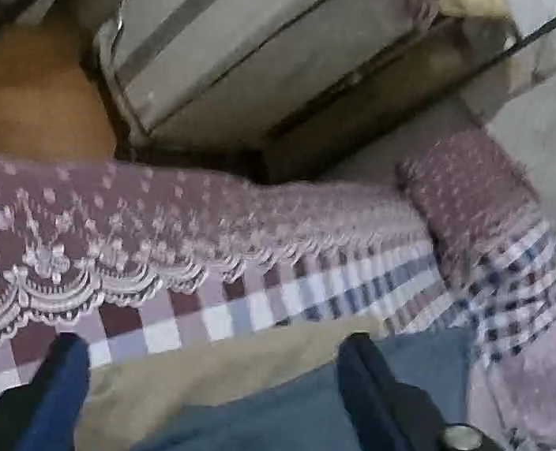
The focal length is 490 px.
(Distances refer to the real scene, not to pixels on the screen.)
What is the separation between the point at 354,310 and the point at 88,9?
99.3 cm

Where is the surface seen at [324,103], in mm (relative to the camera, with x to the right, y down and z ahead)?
(130, -323, 1268)

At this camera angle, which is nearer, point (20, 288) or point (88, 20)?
point (20, 288)

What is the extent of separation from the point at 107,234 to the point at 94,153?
772mm

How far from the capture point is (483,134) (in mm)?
1169

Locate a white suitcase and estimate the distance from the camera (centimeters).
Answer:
(258, 18), 79.0 centimeters

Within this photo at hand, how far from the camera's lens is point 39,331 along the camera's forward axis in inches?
8.21

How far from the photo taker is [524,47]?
1.144 m

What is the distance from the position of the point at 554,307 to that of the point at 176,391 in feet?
3.072

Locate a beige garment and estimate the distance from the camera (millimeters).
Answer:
(211, 365), 233 millimeters

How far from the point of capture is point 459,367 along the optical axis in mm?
314

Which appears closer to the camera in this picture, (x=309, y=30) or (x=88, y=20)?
(x=309, y=30)

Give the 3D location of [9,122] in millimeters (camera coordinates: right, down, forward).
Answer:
(-512, -200, 818)

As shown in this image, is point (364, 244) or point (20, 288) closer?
point (20, 288)

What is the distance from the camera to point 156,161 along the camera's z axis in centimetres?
109.1

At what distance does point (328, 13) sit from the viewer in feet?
2.630

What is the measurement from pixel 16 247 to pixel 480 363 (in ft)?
2.666

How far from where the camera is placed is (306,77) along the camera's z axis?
102.8 centimetres

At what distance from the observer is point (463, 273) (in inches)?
33.21
